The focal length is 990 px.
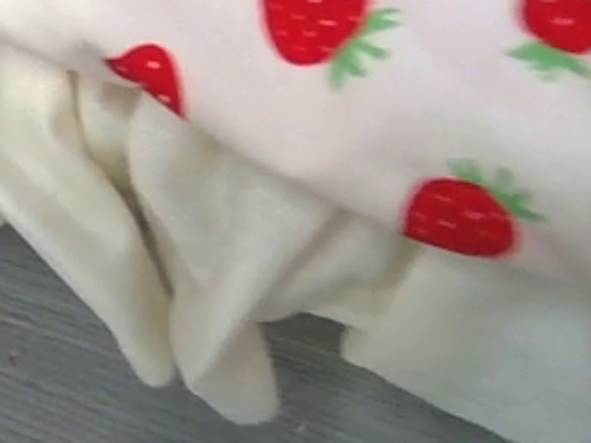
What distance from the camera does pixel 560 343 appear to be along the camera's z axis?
168 mm

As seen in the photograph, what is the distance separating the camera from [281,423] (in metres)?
0.282

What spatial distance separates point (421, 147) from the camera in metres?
0.145

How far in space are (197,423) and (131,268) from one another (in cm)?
11.6

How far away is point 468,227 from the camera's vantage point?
0.147 m

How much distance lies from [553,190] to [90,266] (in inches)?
3.19

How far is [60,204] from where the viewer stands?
0.180 m

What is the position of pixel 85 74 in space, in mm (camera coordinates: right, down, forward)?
(-34, -24, 160)

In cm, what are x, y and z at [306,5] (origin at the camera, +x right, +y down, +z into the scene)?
(0.1, -3.0, 14.9)

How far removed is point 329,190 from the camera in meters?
0.148

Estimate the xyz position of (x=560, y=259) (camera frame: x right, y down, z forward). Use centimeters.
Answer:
(3.5, 0.6, 14.8)

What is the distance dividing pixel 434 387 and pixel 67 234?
0.073m

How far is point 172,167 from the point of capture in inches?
6.58

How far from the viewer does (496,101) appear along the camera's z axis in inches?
5.67

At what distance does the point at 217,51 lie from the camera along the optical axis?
150mm

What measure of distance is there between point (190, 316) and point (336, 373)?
0.114 m
